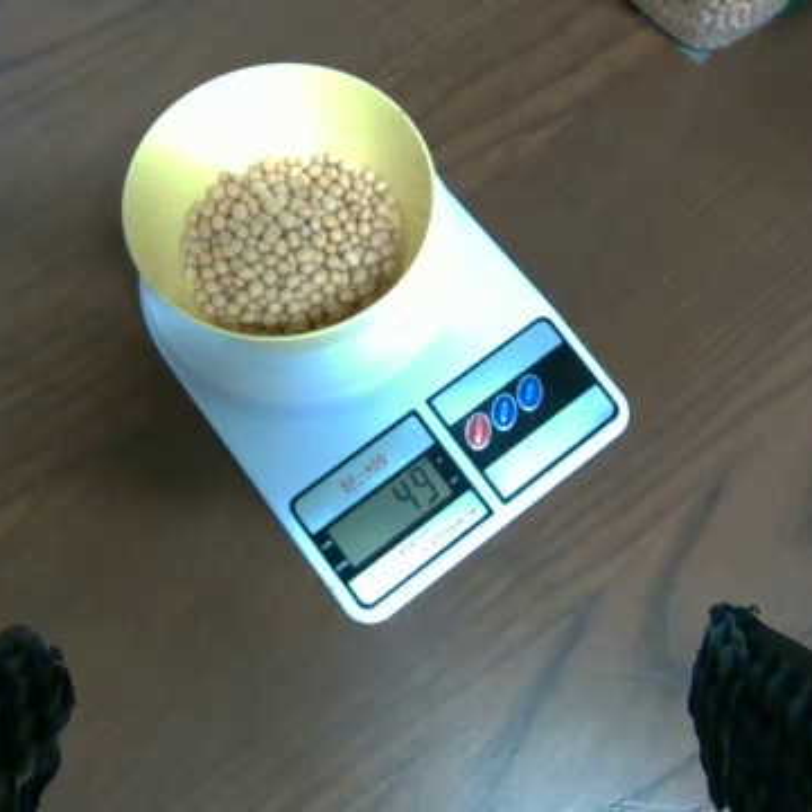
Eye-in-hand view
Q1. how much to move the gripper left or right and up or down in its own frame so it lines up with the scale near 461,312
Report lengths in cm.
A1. Go 3.7 centimetres right and 3.4 centimetres down.

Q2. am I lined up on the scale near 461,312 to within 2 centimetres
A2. No.

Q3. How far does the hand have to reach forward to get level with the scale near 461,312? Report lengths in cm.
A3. About 24.3 centimetres along the axis.

